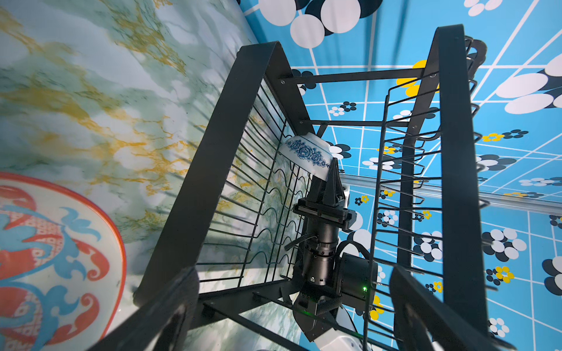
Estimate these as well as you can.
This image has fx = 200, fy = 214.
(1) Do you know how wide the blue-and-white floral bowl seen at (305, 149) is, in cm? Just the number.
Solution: 8.3
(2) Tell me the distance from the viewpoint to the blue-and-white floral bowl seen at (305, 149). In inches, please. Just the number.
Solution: 13.4
